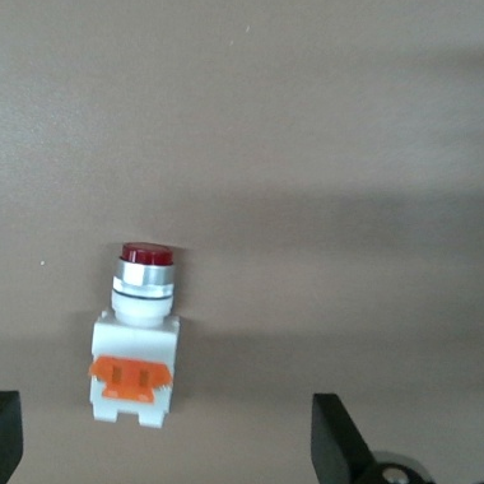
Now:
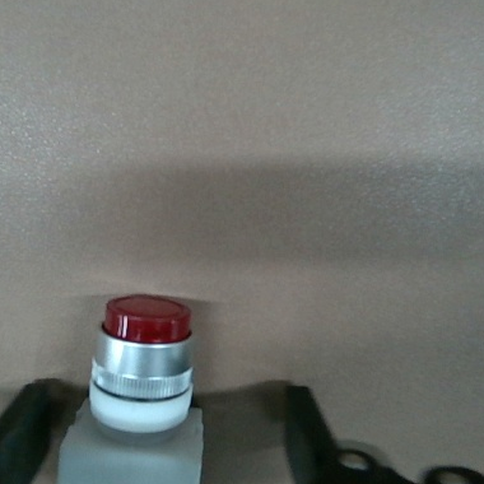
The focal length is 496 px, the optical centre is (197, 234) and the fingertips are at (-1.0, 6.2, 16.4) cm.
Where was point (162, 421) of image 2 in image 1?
[153, 311]
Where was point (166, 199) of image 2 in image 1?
[160, 184]
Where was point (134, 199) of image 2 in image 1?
[140, 184]
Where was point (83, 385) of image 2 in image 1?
[107, 301]
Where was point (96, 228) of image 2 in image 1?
[116, 201]
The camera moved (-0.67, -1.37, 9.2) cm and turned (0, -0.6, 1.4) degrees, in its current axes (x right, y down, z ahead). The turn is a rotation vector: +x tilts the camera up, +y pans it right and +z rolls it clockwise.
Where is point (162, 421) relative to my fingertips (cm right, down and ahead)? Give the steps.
In image 1: (153, 311)
Lens distortion: small
Corrected for the turn = (153, 311) rotated by (0, 0.6, -1.4) degrees = (160, 312)
Parallax in y = 312 - 421 = -109 px
Pixels from centre = 312 - 234 = 78 px
Depth = (focal length × move down - pixels from centre × move ahead) / parallax = (496 × (-1.37) - 78 × 9.2) / (-109) = (-679.52 - 717.6) / (-109) = -1397.12 / (-109) = 12.8 cm
Right of the camera = (x - centre x) × depth / focal length = (162 - 197) × 12.8 / 496 = -0.9 cm
Down from the camera = (y - centre y) × depth / focal length = (421 - 234) × 12.8 / 496 = 4.8 cm
Offset = (right, down, depth) - fingertips = (-0.9, 4.8, 12.8) - (-1.0, 6.2, 16.4) = (0.1, -1.4, -3.6) cm
Between the fingers? maybe
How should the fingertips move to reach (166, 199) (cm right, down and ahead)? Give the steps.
In image 1: (160, 184)
Lens distortion: small, but the parallax is too slight for a reliable depth
Depth by eye ≈ 14.5 cm
Right of the camera = (x - centre x) × depth / focal length = (166 - 197) × 14.5 / 496 = -0.9 cm
Down from the camera = (y - centre y) × depth / focal length = (199 - 234) × 14.5 / 496 = -1.0 cm
Offset = (right, down, depth) - fingertips = (-0.9, -1.0, 14.5) - (-1.0, 6.2, 16.4) = (0.1, -7.2, -1.9) cm
Between the fingers? no
